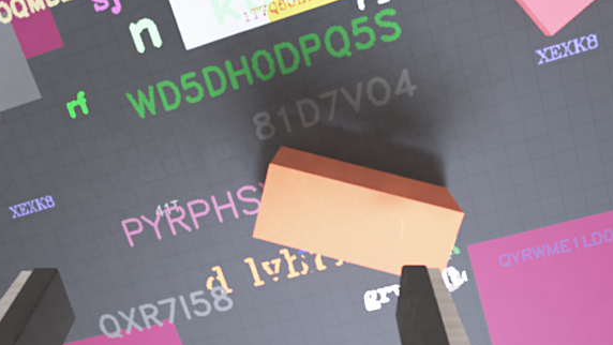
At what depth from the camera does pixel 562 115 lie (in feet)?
0.67

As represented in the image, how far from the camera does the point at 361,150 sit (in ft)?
0.70

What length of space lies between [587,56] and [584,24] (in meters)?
0.01

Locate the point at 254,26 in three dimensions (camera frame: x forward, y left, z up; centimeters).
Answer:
(20.5, 2.1, 5.9)

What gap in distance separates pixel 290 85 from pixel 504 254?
0.12 metres

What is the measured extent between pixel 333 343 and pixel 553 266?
0.10m

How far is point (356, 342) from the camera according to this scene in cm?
23.6

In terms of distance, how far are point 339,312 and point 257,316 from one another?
38 mm

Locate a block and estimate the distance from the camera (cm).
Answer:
(356, 213), 18.6 cm

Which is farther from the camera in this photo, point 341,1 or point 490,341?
point 490,341

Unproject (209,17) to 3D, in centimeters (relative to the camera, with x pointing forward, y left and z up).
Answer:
(20.5, 3.9, 6.3)

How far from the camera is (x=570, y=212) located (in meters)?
0.21

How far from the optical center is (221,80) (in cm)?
21.1

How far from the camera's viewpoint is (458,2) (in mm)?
196

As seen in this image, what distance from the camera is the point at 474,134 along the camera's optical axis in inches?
8.20

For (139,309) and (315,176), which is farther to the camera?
(139,309)

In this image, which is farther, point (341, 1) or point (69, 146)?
point (69, 146)

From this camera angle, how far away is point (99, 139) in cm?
22.2
